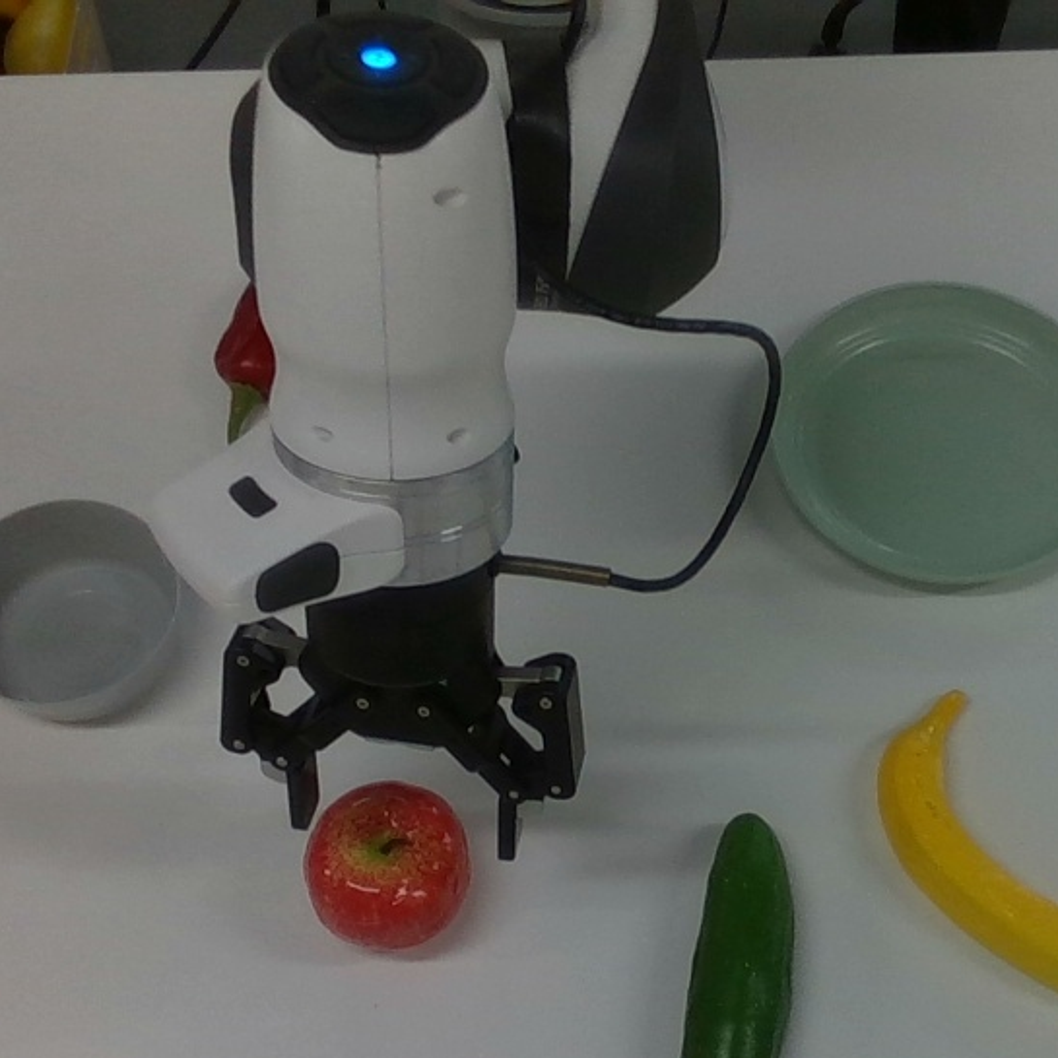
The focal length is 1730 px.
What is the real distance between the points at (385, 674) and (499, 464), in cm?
9.8
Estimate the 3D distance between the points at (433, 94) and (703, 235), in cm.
14.2
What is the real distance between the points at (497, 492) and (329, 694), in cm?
13.2
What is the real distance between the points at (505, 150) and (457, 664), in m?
0.203
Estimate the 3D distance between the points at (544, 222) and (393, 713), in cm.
20.9
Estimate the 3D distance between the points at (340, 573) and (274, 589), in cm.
2.5
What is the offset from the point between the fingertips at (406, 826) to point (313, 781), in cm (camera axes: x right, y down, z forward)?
-4.1, -2.0, -0.4
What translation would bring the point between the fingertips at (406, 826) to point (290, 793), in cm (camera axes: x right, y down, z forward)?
-4.7, -1.6, -2.1
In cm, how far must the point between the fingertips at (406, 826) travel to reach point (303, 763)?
5.5
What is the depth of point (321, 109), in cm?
52.3
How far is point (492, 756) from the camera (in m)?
0.717
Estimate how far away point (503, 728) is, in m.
0.731
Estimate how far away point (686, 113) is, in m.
0.620
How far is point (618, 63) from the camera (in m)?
0.624
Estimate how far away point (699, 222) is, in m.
0.637
